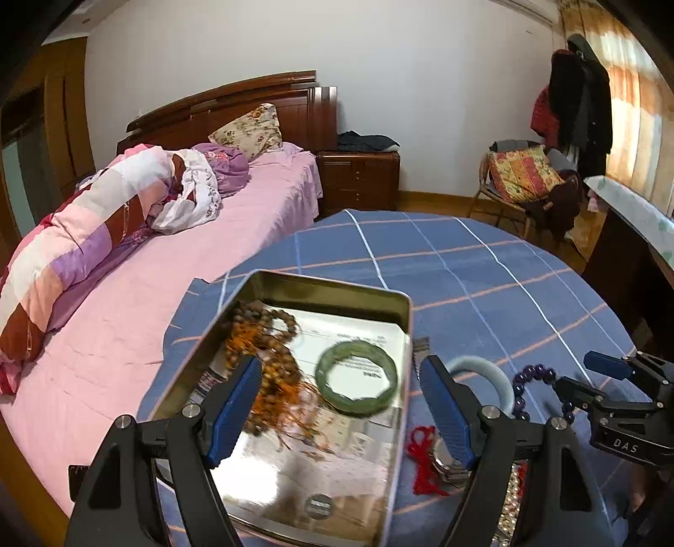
distance from camera to the spot at (425, 79) (cm)	135.3
farther target (the spot at (196, 204), the spot at (373, 438))	spot at (196, 204)
the spot at (241, 189) distance from the spot at (300, 94) (cm)	95.4
the spot at (175, 195) depth estimate (cm)	77.8
the spot at (300, 94) distance to camera (cm)	136.3
deeper of the spot at (241, 189) and the spot at (271, 215)	spot at (241, 189)
